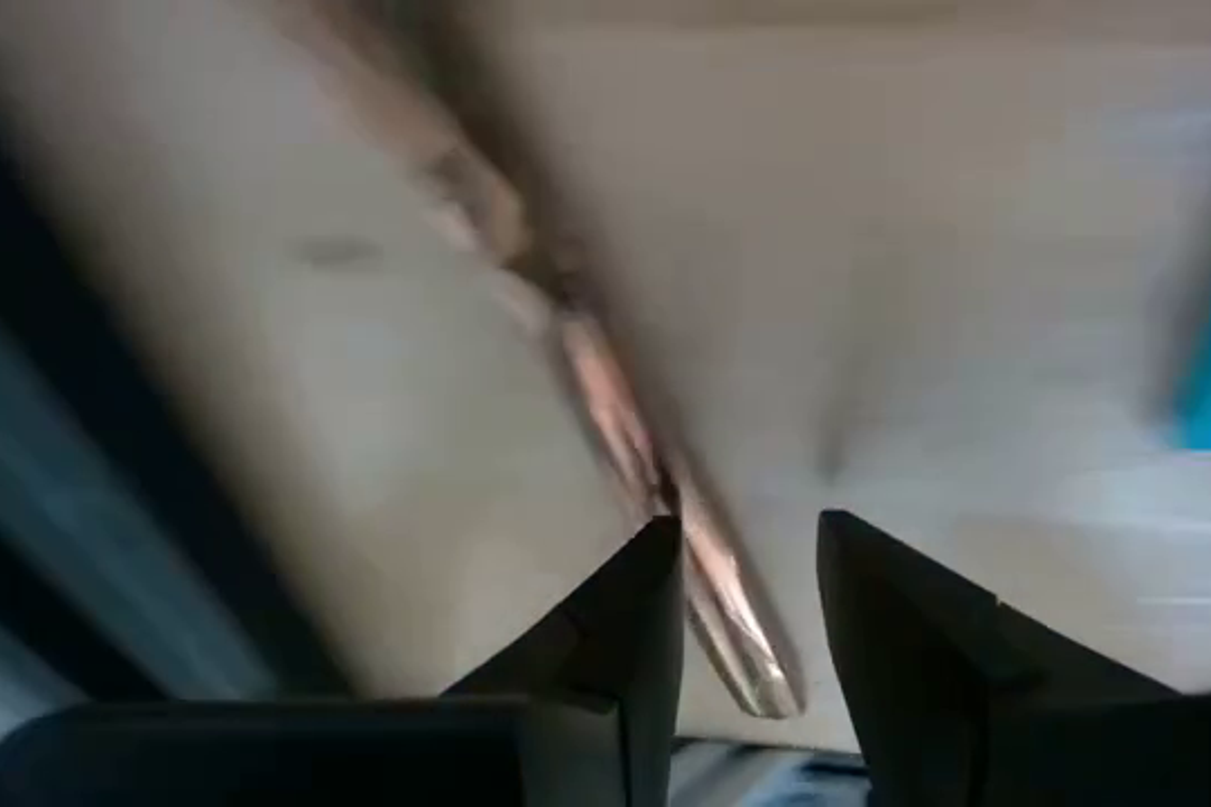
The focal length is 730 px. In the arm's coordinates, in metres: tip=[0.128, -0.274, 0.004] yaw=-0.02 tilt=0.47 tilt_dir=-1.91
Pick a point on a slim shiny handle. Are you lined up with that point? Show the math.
Slim shiny handle: at (629, 438)
Spot straight below the gripper: (748, 497)
Error right in the picture ≈ -0.019 m
Error up in the picture ≈ 0.010 m
Picture right, in the arm's axes = (cos(yaw), sin(yaw)) = (cos(-0.02), sin(-0.02)) = (1.000, -0.020)
Picture up, in the arm's axes = (-sin(yaw), cos(yaw)) = (0.020, 1.000)
Move = error right × picture right + error up × picture up = -0.019 × (1.000, -0.020) + 0.010 × (0.020, 1.000) = (-0.019, 0.010) m
Target = tip + move = (0.128, -0.274) + (-0.019, 0.010) = (0.109, -0.264) m
Length of the move = √((-0.019)² + 0.010²) = 0.021 m
Lined up (within 0.02 m)? 0.021 ≥ 0.02, so no
